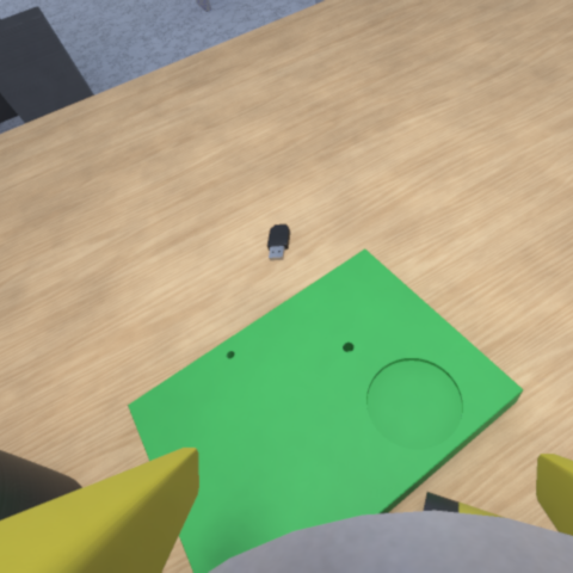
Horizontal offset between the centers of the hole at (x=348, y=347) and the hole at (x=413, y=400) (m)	0.05 meters
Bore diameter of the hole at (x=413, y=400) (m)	0.05 meters
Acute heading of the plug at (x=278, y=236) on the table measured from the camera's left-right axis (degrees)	84 deg
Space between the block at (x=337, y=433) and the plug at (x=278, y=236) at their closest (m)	0.05 meters
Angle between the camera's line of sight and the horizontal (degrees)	51 deg
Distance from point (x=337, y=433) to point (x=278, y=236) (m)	0.18 meters
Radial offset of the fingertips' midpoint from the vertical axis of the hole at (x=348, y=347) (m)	0.10 meters
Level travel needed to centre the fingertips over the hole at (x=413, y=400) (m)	0.06 meters
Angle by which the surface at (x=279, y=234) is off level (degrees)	0 deg
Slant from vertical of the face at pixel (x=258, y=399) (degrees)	90 deg
